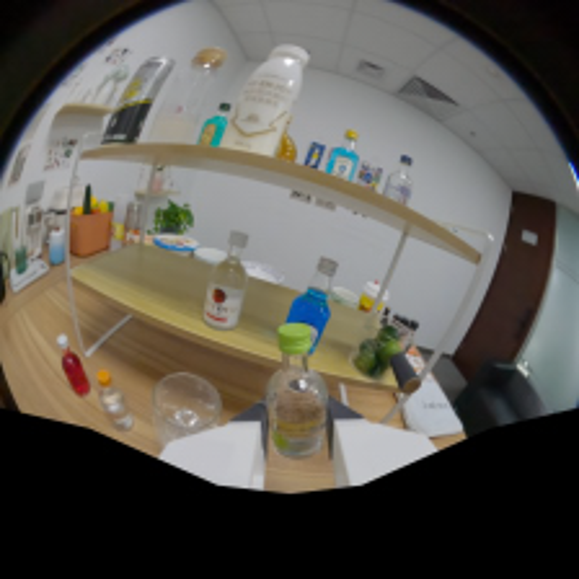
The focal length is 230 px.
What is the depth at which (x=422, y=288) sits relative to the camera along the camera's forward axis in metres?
2.072

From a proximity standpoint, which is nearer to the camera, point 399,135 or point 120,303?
point 120,303

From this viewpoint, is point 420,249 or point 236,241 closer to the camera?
point 236,241

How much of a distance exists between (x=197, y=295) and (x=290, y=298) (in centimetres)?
14.5

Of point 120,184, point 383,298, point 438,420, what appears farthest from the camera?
point 120,184

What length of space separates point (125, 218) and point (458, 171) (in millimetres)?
2716

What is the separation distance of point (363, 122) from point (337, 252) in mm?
1284

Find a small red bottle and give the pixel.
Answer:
(71,368)

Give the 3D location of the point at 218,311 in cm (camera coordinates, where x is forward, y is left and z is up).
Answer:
(21.1, 6.9, -2.0)

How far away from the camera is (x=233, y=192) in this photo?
183.7 centimetres

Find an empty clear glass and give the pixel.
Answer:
[184,404]

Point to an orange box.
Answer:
[91,231]

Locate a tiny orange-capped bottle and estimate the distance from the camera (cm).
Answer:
(115, 401), 17.2 cm

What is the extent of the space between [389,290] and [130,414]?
7.385 ft

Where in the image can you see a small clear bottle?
(298,394)

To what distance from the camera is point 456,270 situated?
1968 millimetres

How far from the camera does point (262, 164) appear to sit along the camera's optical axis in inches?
5.75

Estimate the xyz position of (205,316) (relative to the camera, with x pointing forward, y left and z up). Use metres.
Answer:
(0.221, 0.087, -0.026)

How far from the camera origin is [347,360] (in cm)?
24.1

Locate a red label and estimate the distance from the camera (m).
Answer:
(226, 290), 0.203 m

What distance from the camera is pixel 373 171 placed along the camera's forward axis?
1.690 metres

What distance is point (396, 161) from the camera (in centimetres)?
164.6

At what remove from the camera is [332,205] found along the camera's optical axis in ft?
6.058
